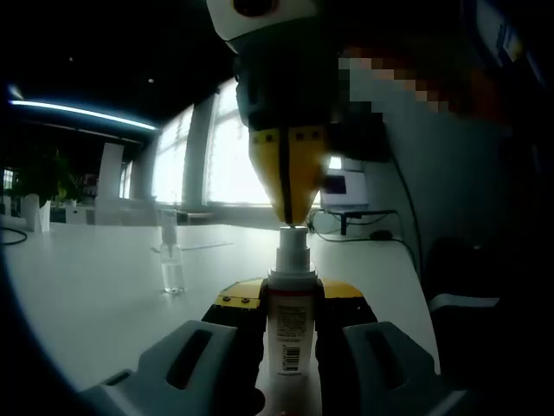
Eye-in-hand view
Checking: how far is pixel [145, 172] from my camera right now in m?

3.56 m

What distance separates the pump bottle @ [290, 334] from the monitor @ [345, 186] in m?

1.07 m

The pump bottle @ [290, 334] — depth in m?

0.09 m

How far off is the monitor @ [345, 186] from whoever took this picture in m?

1.06 m

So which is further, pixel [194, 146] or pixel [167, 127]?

Pixel [167, 127]

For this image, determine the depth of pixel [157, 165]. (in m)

3.19 m

